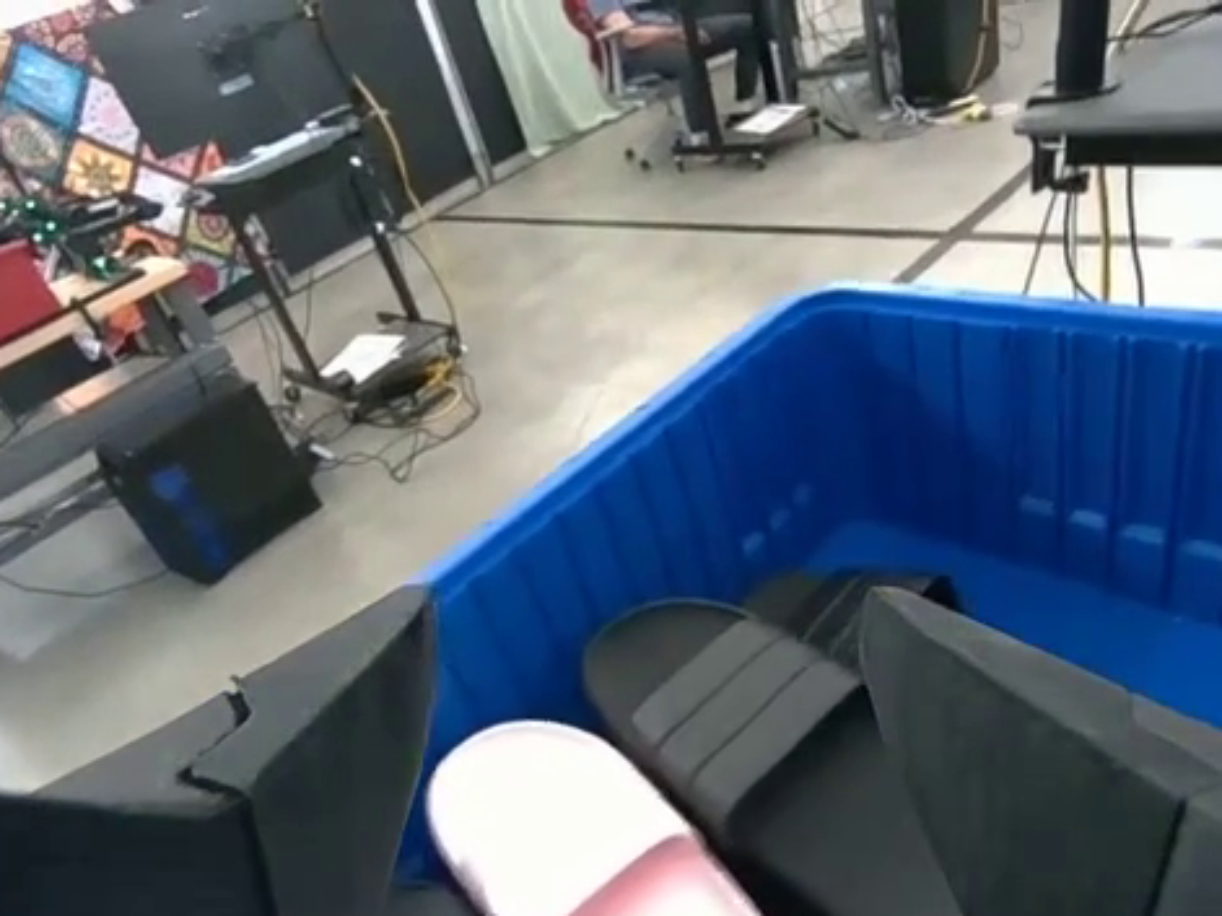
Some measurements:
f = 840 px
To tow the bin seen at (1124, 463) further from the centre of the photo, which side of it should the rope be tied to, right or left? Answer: right
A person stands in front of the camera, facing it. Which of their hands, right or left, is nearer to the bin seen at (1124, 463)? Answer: left
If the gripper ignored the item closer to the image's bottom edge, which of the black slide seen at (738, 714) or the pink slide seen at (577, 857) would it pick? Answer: the black slide
